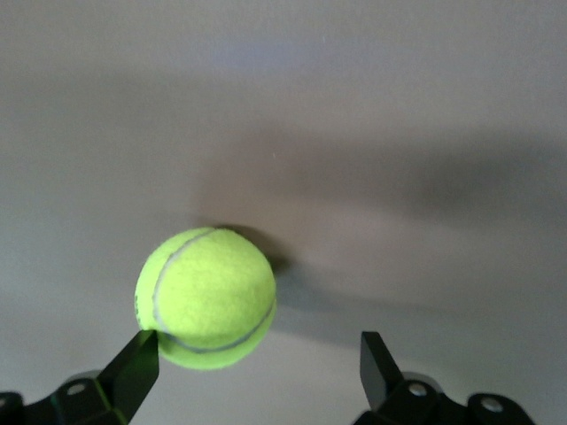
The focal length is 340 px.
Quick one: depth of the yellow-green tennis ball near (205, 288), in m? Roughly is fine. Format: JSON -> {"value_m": 0.14}
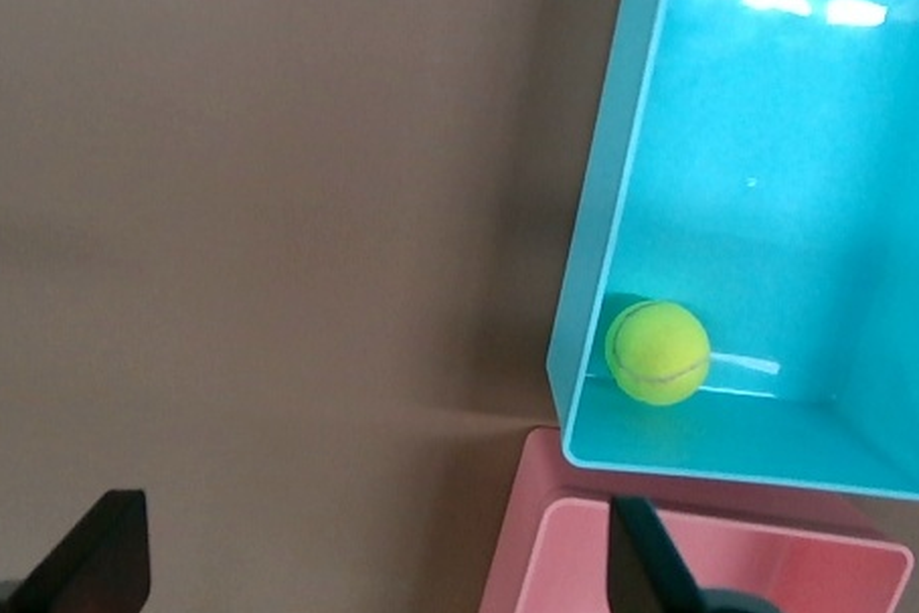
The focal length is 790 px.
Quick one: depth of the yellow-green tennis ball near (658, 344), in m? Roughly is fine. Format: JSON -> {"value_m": 0.50}
